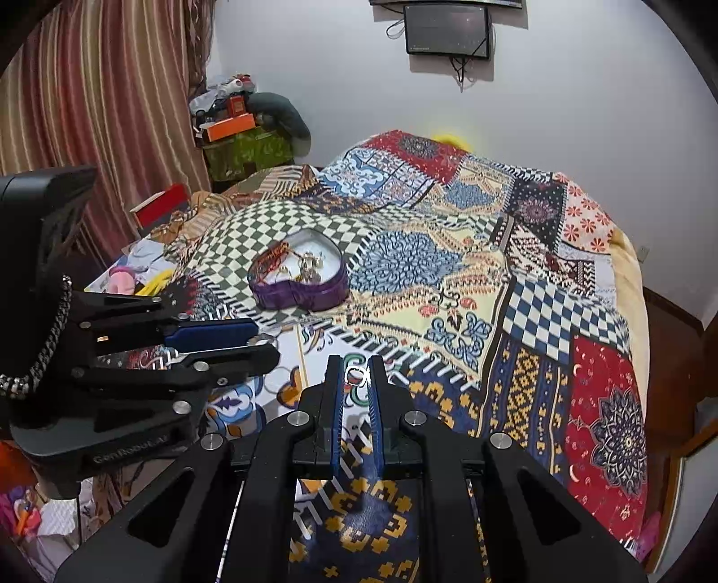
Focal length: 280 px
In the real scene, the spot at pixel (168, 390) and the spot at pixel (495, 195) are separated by 27 inches, point to point.
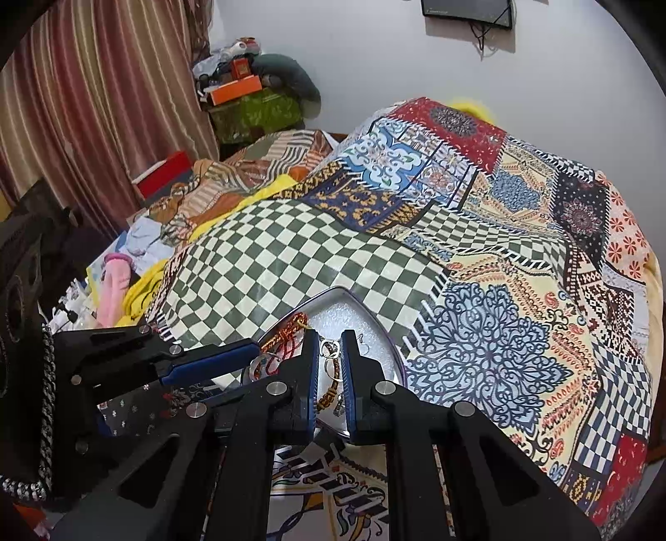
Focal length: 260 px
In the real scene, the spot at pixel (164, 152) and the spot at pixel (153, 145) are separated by 4 inches, point to point.
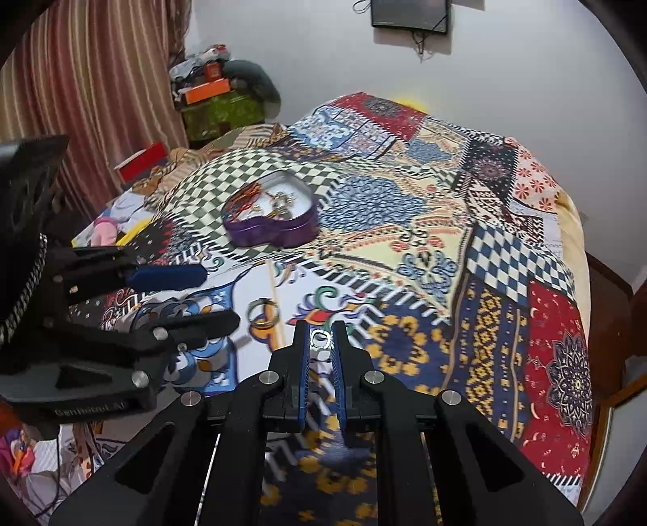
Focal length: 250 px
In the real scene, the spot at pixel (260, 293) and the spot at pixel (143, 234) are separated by 8 inches, point to point.
